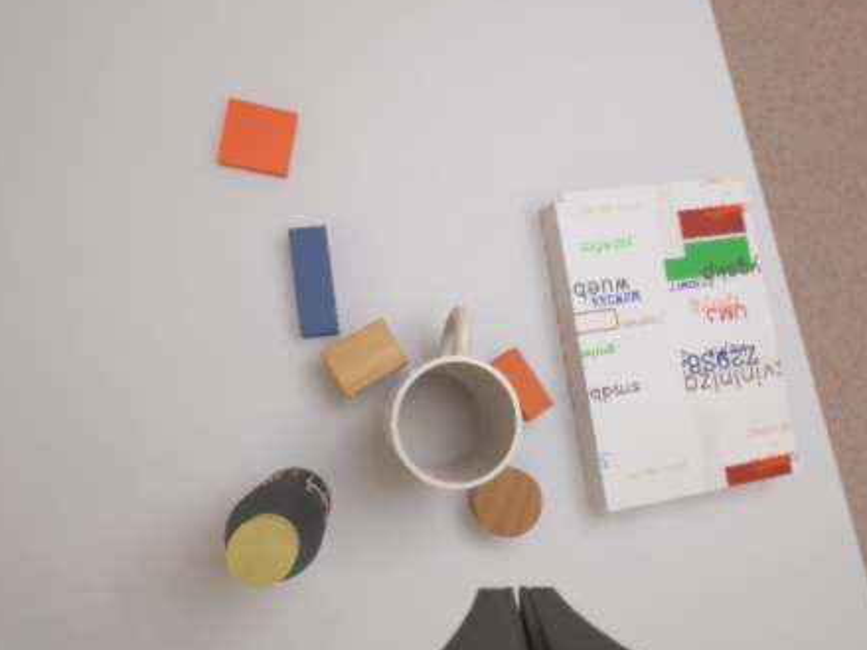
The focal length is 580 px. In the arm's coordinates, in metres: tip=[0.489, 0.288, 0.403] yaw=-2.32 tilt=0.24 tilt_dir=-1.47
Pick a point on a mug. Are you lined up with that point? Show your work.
Mug: at (453, 413)
Going straight down, the gripper lands at: (391, 453)
Error right in the picture ≈ 0.043 m
Error up in the picture ≈ 0.028 m
Picture right, in the arm's axes = (cos(yaw), sin(yaw)) = (cos(-2.32), sin(-2.32)) = (-0.681, -0.732)
Picture up, in the arm's axes = (-sin(yaw), cos(yaw)) = (0.732, -0.681)
Move = error right · picture right + error up · picture up = 0.043 · (-0.681, -0.732) + 0.028 · (0.732, -0.681) = (-0.009, -0.051) m
Target = tip + move = (0.489, 0.288) + (-0.009, -0.051) = (0.480, 0.237) m
Length of the move = √((-0.009)² + (-0.051)²) = 0.052 m
Lined up (within 0.02 m)? 0.052 ≥ 0.02, so no
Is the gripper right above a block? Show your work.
Block: at (364, 358)
Going straight down, the gripper lands at: (391, 453)
Error right in the picture ≈ -0.021 m
Error up in the picture ≈ 0.064 m
Picture right, in the arm's axes = (cos(yaw), sin(yaw)) = (cos(-2.32), sin(-2.32)) = (-0.681, -0.732)
Picture up, in the arm's axes = (-sin(yaw), cos(yaw)) = (0.732, -0.681)
Move = error right · picture right + error up · picture up = -0.021 · (-0.681, -0.732) + 0.064 · (0.732, -0.681) = (0.061, -0.028) m
Target = tip + move = (0.489, 0.288) + (0.061, -0.028) = (0.550, 0.260) m
Length of the move = √(0.061² + (-0.028)²) = 0.067 m
Lined up (within 0.02 m)? 0.067 ≥ 0.02, so no
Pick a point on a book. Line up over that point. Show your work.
Book: at (666, 340)
Going straight down, the gripper lands at: (391, 453)
Error right in the picture ≈ 0.192 m
Error up in the picture ≈ 0.080 m
Picture right, in the arm's axes = (cos(yaw), sin(yaw)) = (cos(-2.32), sin(-2.32)) = (-0.681, -0.732)
Picture up, in the arm's axes = (-sin(yaw), cos(yaw)) = (0.732, -0.681)
Move = error right · picture right + error up · picture up = 0.192 · (-0.681, -0.732) + 0.080 · (0.732, -0.681) = (-0.072, -0.195) m
Target = tip + move = (0.489, 0.288) + (-0.072, -0.195) = (0.417, 0.093) m
Length of the move = √((-0.072)² + (-0.195)²) = 0.208 m
Already lined up (within 0.02 m)? 0.208 ≥ 0.02, so no
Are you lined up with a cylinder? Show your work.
Cylinder: at (506, 502)
Going straight down, the gripper lands at: (391, 453)
Error right in the picture ≈ 0.075 m
Error up in the picture ≈ -0.031 m
Picture right, in the arm's axes = (cos(yaw), sin(yaw)) = (cos(-2.32), sin(-2.32)) = (-0.681, -0.732)
Picture up, in the arm's axes = (-sin(yaw), cos(yaw)) = (0.732, -0.681)
Move = error right · picture right + error up · picture up = 0.075 · (-0.681, -0.732) + (-0.031) · (0.732, -0.681) = (-0.074, -0.034) m
Target = tip + move = (0.489, 0.288) + (-0.074, -0.034) = (0.415, 0.254) m
Length of the move = √((-0.074)² + (-0.034)²) = 0.081 m
Lined up (within 0.02 m)? 0.081 ≥ 0.02, so no
